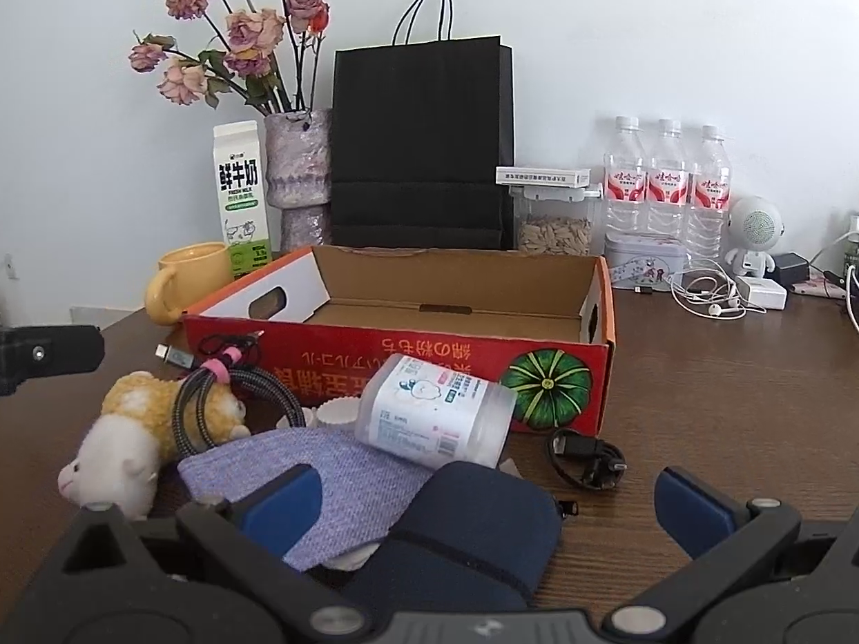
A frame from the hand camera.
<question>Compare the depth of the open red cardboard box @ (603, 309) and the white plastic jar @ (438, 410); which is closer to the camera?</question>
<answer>Going with the white plastic jar.</answer>
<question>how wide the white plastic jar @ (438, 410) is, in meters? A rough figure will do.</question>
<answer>Close to 0.08 meters.</answer>
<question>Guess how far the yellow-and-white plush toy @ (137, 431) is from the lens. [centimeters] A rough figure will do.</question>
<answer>Maybe 25 centimeters.</answer>
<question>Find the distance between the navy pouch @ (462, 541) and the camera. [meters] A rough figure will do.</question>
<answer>0.21 meters or so.</answer>
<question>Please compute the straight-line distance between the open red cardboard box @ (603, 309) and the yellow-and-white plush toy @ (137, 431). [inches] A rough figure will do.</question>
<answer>About 13 inches.</answer>
